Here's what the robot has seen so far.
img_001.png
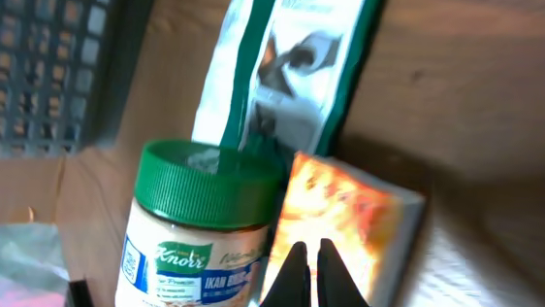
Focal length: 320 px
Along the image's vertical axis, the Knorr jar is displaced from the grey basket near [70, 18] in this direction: down.
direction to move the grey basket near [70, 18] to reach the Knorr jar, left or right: right
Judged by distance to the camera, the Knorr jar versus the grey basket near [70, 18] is closer.
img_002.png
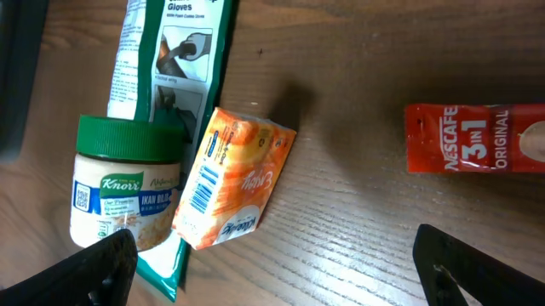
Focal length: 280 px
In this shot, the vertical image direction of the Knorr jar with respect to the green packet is down.
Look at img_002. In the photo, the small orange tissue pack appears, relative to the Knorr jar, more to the right.
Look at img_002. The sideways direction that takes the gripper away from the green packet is right.
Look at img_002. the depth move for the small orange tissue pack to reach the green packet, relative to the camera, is farther
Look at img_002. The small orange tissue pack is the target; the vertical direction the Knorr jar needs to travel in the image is up.
